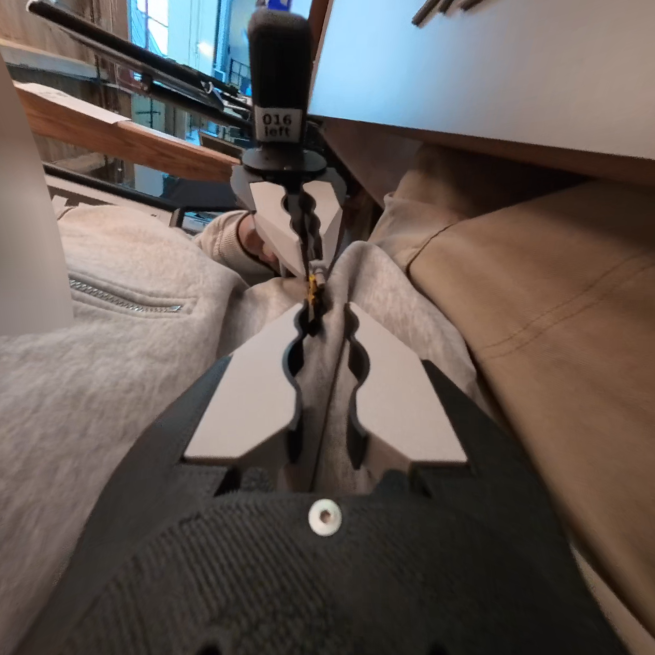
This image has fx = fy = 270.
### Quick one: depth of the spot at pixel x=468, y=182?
0.210 m

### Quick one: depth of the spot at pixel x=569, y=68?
0.094 m

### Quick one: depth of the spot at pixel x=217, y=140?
1.813 m

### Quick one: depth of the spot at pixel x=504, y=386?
0.128 m

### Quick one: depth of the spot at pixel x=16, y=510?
0.073 m

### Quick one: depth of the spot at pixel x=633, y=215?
0.107 m

